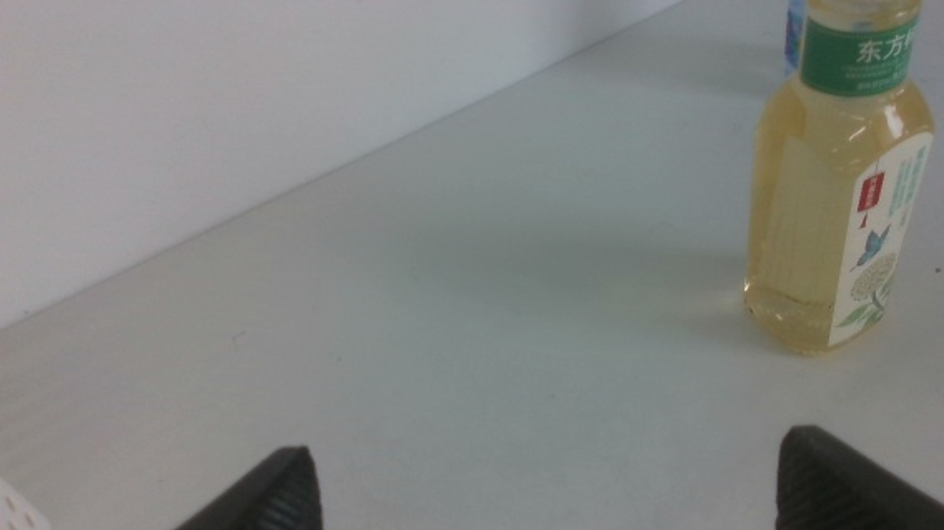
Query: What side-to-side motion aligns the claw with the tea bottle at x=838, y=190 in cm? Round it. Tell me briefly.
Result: About 12 centimetres to the right.
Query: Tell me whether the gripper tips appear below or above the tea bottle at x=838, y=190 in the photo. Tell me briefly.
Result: The gripper tips appear below the tea bottle at x=838, y=190 in the photo.
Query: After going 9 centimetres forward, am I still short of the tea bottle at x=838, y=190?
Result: yes
